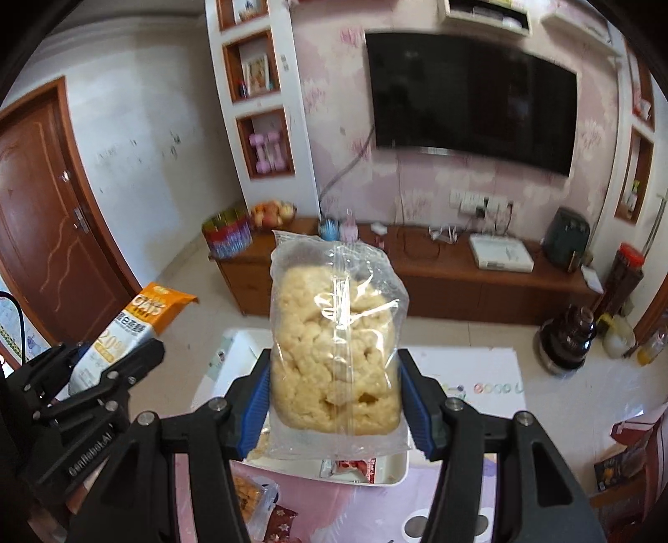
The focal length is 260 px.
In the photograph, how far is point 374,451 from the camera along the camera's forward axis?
98 mm

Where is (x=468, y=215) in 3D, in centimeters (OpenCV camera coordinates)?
(75.5, -40.7, 126.4)

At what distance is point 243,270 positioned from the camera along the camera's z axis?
1.239 metres

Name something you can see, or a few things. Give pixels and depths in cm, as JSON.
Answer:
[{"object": "white tray", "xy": [393, 472], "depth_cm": 29.1}, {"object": "wooden TV cabinet", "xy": [459, 284], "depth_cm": 111.3}, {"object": "pink floral cloth", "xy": [317, 506], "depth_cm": 29.1}]

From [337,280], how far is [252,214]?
132.6 centimetres

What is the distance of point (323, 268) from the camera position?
11.9cm

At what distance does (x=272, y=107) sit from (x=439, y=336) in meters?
1.460

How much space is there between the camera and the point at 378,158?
1201 millimetres

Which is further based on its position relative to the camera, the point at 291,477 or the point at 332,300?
the point at 291,477

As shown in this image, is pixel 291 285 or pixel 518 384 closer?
pixel 291 285

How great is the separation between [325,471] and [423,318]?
3.739 feet

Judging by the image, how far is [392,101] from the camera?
0.927m

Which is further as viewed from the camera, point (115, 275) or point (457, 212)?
point (115, 275)

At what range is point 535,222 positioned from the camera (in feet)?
3.714

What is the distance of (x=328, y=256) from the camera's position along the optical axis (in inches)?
4.81

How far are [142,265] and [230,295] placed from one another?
36.21 inches

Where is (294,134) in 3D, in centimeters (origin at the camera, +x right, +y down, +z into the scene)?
(-20.1, -76.8, 110.3)

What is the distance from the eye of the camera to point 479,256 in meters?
1.085
